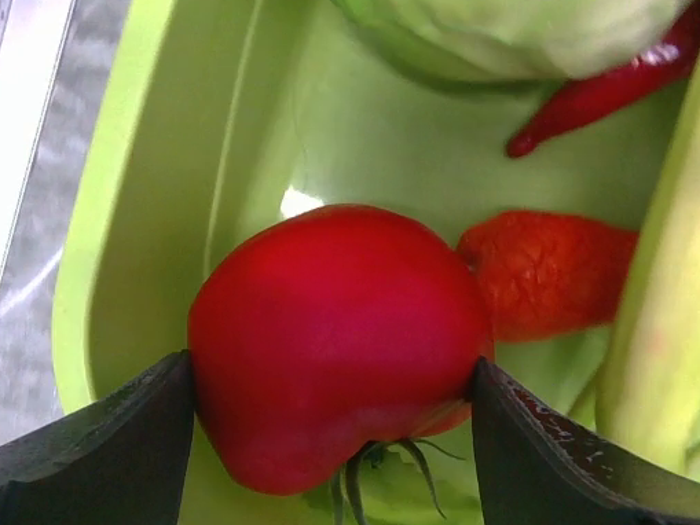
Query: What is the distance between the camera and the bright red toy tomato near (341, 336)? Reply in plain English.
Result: From the lens, the bright red toy tomato near (341, 336) is about 12.6 centimeters away.
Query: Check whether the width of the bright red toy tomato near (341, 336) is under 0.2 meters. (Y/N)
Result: Y
